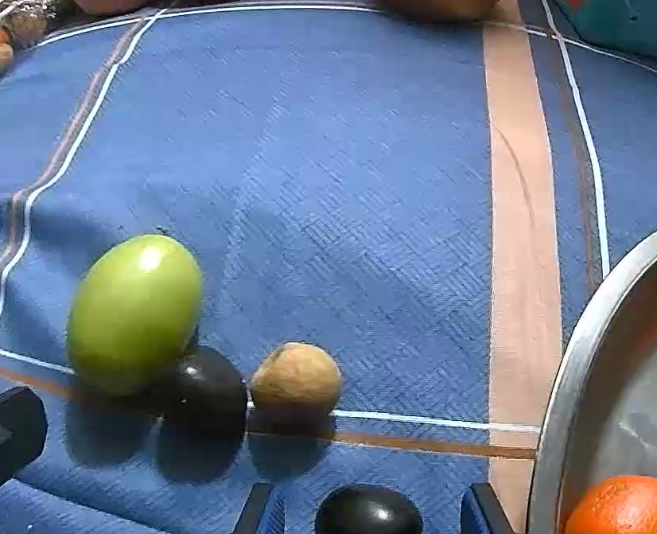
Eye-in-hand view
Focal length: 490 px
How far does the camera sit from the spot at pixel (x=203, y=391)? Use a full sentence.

From the viewpoint of this photo, the spot at pixel (x=203, y=391) is 12.8 centimeters away.

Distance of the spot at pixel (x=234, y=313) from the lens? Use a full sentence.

Looking through the camera, the spot at pixel (x=234, y=313) is about 16.3 centimeters away.

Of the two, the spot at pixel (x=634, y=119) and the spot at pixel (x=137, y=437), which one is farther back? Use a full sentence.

Between the spot at pixel (x=137, y=437) and the spot at pixel (x=634, y=119), the one that lies farther from the camera is the spot at pixel (x=634, y=119).

